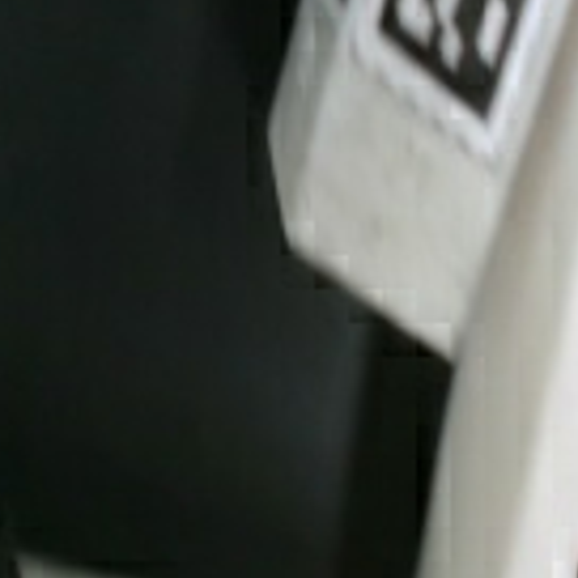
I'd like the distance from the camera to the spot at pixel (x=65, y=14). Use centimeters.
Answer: 11.9
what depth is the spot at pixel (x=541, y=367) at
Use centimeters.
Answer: 11.3
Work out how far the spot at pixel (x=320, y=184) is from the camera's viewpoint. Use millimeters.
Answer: 101
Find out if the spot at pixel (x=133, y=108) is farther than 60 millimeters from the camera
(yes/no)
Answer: Yes
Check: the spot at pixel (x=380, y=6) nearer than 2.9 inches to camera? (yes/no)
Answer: No
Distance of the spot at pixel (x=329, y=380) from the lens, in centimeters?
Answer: 14.2
